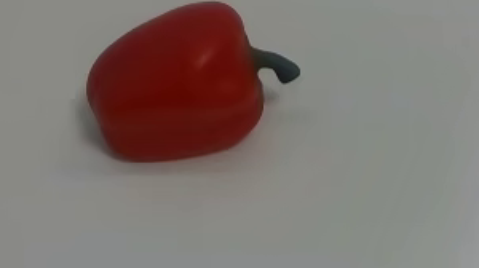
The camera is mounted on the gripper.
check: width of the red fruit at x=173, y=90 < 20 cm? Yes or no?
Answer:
Yes.
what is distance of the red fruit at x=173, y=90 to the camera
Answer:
Roughly 459 mm.
